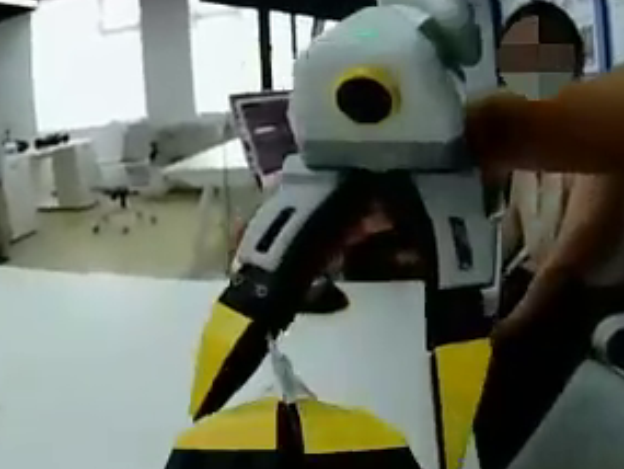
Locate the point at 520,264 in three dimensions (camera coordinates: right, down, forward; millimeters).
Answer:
(518, 84, 1076)

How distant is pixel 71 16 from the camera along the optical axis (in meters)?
4.572

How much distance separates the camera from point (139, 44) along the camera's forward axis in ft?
15.292

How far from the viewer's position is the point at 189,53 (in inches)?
184.31

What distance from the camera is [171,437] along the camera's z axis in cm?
45.7

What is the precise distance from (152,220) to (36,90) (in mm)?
2609

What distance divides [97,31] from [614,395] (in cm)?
568.8

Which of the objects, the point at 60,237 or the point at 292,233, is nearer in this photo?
the point at 292,233

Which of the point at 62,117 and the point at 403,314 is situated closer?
the point at 403,314

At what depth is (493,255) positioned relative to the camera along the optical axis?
0.171 m

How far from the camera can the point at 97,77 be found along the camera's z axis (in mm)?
4759

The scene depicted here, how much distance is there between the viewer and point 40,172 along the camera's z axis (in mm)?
4325

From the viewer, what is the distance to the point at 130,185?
433.7 cm

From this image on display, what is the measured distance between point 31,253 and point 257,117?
3222mm

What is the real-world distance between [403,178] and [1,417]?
551mm

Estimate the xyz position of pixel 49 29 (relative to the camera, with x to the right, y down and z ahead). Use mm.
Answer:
(-3225, -2435, 4604)

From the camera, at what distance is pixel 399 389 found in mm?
528

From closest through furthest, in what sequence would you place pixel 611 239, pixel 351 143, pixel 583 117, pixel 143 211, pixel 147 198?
1. pixel 351 143
2. pixel 583 117
3. pixel 611 239
4. pixel 143 211
5. pixel 147 198

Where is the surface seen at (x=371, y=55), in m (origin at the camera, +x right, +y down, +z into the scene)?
(0.022, -0.065, 0.161)

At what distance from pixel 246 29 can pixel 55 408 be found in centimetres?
478.4

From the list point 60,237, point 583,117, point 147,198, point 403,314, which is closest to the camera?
point 583,117

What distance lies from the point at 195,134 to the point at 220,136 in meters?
0.264
